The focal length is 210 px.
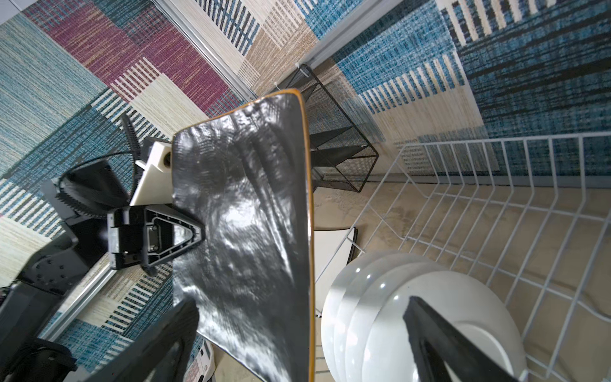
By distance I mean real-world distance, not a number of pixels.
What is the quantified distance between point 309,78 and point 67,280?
529 millimetres

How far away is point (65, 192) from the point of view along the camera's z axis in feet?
0.829

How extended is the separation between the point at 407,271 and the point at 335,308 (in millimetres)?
104

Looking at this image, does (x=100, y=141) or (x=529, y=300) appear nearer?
(x=529, y=300)

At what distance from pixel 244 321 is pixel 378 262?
17.2cm

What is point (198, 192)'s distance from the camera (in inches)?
9.13

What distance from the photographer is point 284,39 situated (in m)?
0.513

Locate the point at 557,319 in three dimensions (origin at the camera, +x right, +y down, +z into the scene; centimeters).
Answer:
(31.5, 15.1, 26.5)

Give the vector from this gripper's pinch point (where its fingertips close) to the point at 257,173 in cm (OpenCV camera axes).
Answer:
(-3.5, -6.2, 8.0)

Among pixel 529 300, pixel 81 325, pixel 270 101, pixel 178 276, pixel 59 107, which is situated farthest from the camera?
pixel 81 325

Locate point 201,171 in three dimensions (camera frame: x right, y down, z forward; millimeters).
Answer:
(-105, -17, 225)

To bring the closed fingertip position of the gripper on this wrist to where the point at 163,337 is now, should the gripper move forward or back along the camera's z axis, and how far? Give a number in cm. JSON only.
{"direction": "back", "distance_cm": 2.2}

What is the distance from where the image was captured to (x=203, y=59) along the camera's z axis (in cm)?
75.0

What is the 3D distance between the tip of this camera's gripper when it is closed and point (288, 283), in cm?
6.6

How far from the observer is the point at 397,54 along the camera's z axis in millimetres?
392

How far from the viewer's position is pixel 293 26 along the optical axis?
469 millimetres

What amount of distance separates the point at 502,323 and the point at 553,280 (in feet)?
0.462

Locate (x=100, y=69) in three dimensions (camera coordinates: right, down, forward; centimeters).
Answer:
(-58.0, -32.1, 61.6)

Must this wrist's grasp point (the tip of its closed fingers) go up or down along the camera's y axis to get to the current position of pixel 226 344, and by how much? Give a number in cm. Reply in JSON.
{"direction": "down", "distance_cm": 8.5}

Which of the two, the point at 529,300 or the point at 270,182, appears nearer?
the point at 270,182

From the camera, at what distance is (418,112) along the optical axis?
0.456 m

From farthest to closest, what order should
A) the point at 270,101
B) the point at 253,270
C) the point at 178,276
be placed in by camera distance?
the point at 178,276 > the point at 253,270 > the point at 270,101

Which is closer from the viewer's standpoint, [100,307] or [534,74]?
[534,74]

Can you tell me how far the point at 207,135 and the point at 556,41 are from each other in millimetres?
429

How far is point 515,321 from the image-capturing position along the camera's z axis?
0.286 m

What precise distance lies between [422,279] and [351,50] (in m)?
0.414

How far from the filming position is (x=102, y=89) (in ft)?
2.033
